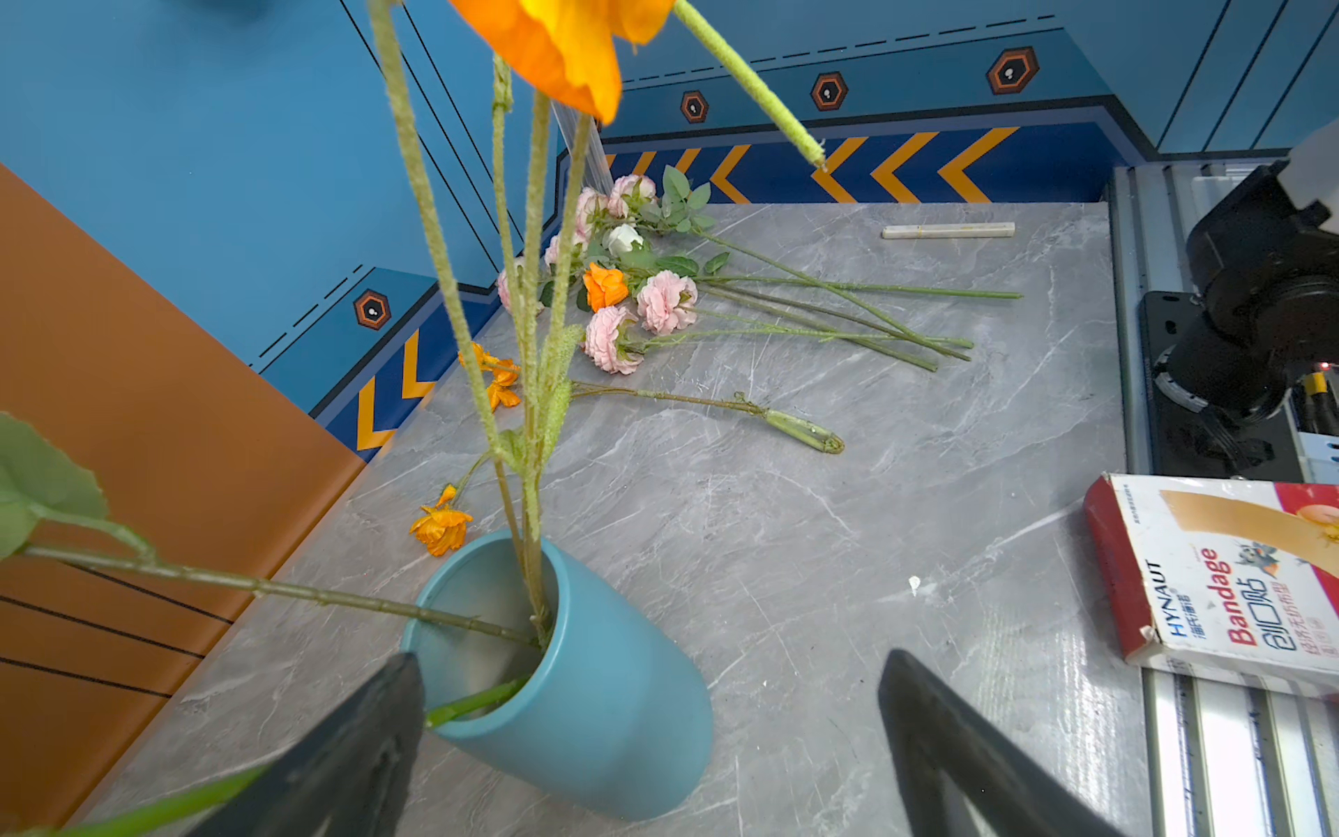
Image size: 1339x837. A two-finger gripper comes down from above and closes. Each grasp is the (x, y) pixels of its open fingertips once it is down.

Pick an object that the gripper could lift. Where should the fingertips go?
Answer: [[582, 359], [641, 326]]

